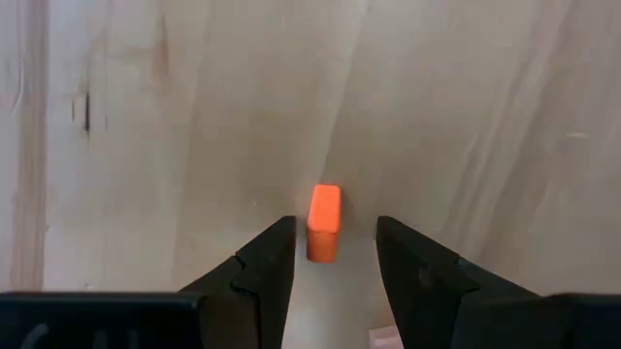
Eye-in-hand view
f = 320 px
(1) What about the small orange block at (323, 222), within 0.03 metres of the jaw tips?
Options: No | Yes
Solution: Yes
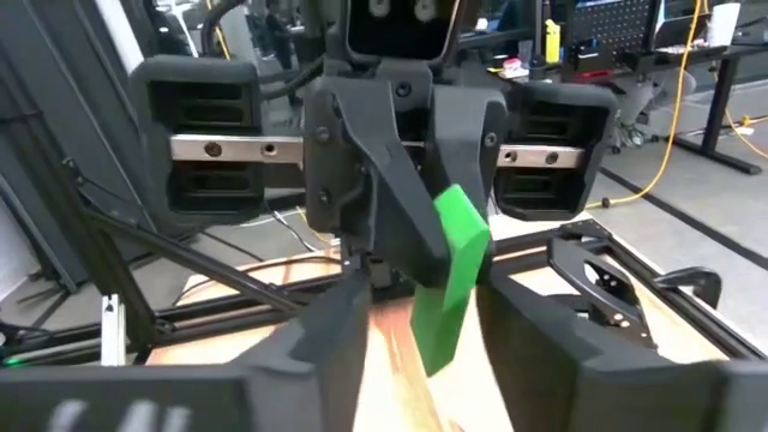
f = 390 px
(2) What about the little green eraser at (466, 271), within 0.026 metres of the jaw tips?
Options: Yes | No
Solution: Yes
